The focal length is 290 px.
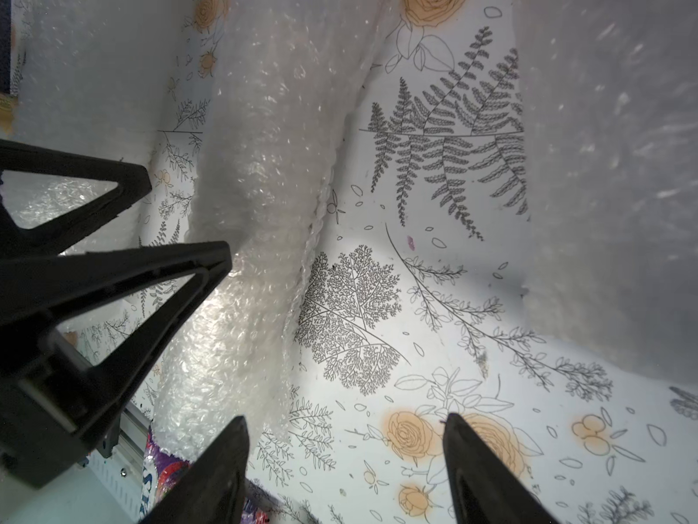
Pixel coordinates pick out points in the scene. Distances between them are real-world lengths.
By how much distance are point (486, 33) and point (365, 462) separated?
0.242 metres

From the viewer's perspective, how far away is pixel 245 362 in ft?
0.560

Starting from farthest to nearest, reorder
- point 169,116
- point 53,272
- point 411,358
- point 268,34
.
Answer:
point 169,116
point 411,358
point 268,34
point 53,272

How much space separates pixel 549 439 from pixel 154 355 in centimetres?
18.3

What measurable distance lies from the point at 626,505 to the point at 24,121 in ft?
1.417

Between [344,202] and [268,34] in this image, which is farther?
[344,202]

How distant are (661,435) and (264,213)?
205mm

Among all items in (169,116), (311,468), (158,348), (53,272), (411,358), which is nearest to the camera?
(53,272)

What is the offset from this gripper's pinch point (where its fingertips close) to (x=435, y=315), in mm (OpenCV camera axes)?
(51, -23, 74)

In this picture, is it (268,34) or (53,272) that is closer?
(53,272)

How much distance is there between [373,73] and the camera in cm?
17.7

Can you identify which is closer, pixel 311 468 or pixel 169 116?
pixel 311 468

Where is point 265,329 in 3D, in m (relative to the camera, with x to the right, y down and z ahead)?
(-0.049, 0.037, 0.173)

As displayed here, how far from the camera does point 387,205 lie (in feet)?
0.584

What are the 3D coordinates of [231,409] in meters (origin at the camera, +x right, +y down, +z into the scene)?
(-0.071, 0.083, 0.174)

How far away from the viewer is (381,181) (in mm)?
178

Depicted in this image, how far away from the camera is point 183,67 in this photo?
0.253 m

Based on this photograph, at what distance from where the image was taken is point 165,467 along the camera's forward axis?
0.829 ft

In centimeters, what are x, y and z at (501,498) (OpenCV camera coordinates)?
(3.3, 4.8, 6.4)

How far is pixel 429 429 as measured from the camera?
174mm

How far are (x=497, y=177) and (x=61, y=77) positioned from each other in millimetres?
304

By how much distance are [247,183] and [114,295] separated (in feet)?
0.263

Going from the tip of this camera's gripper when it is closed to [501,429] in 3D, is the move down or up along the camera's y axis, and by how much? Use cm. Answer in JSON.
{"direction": "down", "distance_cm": 3.1}

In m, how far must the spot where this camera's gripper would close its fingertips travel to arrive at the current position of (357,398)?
0.105

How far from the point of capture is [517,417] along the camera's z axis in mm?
153

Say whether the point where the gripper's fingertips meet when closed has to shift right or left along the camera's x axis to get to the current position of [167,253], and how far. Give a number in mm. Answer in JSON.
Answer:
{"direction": "left", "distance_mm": 64}

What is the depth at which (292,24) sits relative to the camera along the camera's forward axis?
0.142 metres
